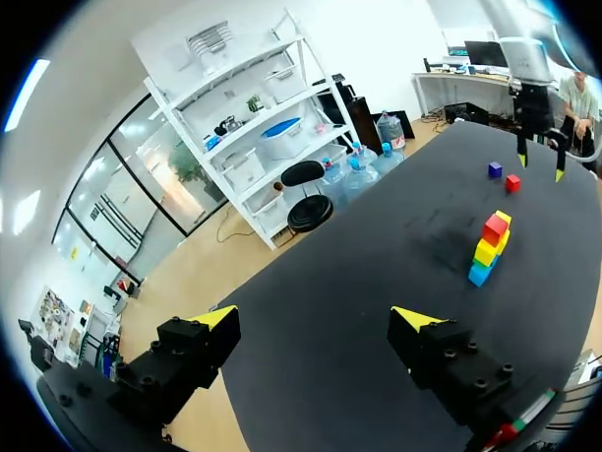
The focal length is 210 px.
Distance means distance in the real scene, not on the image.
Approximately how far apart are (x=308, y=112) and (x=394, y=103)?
1.228m

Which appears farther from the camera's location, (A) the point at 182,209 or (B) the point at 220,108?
(A) the point at 182,209

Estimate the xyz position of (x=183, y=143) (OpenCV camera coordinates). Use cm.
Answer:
(-168.4, -118.3, 244.2)

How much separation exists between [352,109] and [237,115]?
41.11 inches

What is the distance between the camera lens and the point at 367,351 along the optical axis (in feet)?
0.906

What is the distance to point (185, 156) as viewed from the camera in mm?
2571

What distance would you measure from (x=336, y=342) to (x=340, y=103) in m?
1.663

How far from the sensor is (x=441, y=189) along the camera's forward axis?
428 millimetres

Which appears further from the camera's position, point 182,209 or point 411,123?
point 182,209

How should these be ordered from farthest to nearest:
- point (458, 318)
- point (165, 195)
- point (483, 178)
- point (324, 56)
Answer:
point (165, 195)
point (324, 56)
point (483, 178)
point (458, 318)

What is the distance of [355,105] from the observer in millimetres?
1656

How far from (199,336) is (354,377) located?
11.70 inches

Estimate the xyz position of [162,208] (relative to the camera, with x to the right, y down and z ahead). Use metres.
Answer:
(-2.204, -0.300, 2.762)

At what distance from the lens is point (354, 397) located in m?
0.227

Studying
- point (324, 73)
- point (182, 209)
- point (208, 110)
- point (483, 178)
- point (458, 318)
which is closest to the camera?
point (458, 318)

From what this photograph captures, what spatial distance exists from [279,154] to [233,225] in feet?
4.386

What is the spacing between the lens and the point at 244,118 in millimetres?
1633

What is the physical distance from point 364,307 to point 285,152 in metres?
1.377

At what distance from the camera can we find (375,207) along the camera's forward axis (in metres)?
0.499

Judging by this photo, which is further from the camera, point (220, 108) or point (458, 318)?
point (220, 108)

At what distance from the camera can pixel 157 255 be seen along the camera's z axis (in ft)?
10.008

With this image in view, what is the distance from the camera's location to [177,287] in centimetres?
221.3

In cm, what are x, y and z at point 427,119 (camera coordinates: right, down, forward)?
(173.5, -151.7, 222.3)
